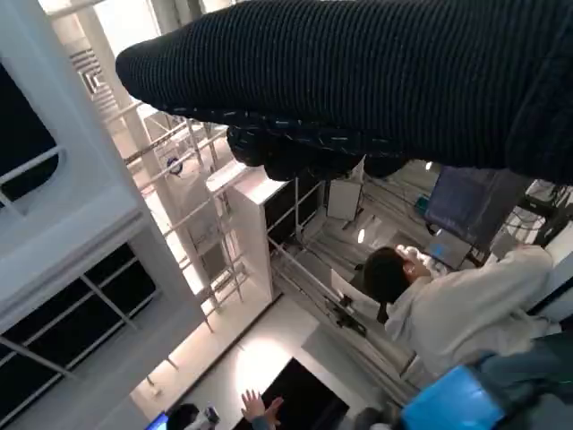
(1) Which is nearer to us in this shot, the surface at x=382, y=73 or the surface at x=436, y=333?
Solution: surface at x=382, y=73
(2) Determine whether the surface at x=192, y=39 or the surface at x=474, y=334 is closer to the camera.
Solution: surface at x=192, y=39
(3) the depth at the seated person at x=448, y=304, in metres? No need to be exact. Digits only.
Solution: 1.15
